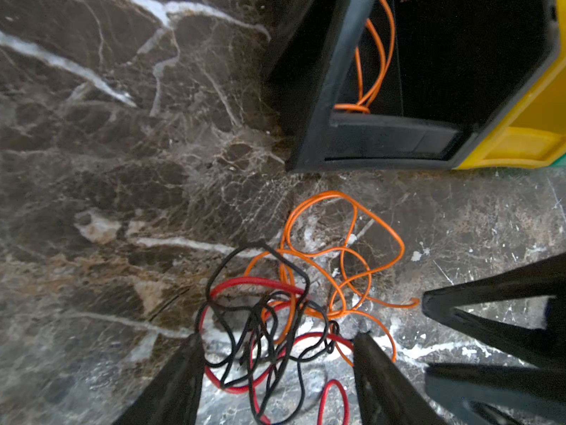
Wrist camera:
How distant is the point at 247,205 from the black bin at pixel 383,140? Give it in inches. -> Roughly 3.0 inches.
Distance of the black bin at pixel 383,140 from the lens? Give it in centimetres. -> The black bin at pixel 383,140 sits about 12.1 centimetres away.
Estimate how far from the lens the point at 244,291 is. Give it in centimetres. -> About 13.0 centimetres.
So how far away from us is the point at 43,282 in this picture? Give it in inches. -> About 3.8 inches from the camera.
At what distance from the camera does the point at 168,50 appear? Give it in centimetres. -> I'd say 11.8 centimetres.
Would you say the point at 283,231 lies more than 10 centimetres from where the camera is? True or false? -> True
